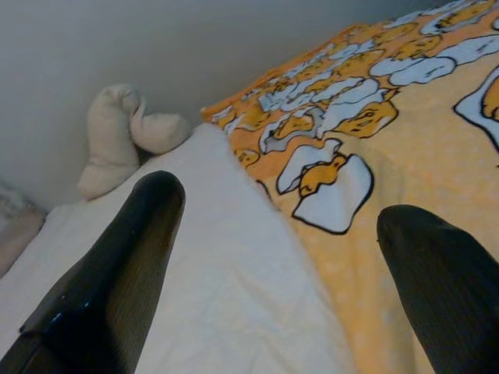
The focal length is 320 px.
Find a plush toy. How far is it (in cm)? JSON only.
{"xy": [120, 121], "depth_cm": 114.2}
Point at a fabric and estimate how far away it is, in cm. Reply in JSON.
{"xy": [378, 120], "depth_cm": 55.8}
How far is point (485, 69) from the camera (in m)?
0.511
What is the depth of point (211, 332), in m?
0.376
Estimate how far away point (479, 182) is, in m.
0.333
